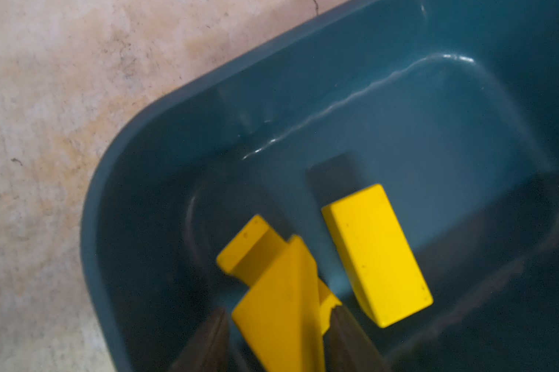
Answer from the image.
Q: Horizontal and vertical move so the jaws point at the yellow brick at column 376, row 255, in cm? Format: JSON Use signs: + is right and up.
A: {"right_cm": 4.8, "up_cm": 0.4}
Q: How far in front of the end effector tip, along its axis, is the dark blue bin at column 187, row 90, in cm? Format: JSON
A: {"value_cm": 3.3}
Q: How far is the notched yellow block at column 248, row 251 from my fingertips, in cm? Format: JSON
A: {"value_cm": 3.3}
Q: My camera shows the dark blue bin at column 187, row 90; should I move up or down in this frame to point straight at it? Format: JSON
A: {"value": "up"}
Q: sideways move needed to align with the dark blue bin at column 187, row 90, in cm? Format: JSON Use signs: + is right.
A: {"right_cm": -3.3}
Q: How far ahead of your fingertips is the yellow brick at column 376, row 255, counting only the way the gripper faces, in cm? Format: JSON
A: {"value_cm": 2.8}
